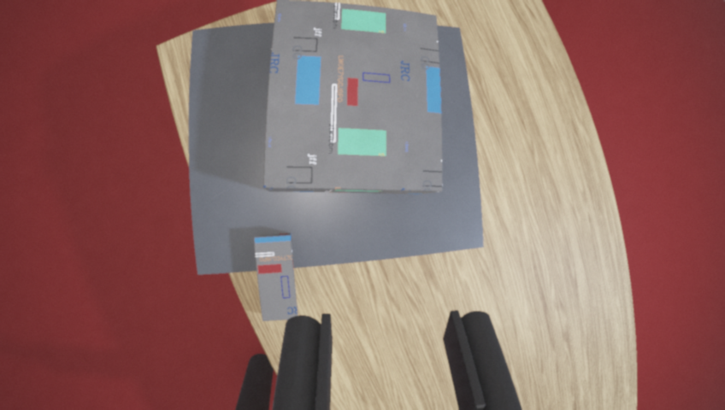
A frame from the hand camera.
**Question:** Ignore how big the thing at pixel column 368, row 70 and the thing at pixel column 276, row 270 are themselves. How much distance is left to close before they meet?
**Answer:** 4.8 centimetres

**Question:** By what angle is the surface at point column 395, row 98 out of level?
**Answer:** 0 degrees

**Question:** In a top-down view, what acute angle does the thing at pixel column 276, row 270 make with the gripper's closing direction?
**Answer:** 86 degrees

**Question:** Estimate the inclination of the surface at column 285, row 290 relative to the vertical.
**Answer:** 90 degrees

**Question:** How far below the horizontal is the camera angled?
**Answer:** 80 degrees

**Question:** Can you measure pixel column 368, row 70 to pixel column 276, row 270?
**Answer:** 23.4 centimetres

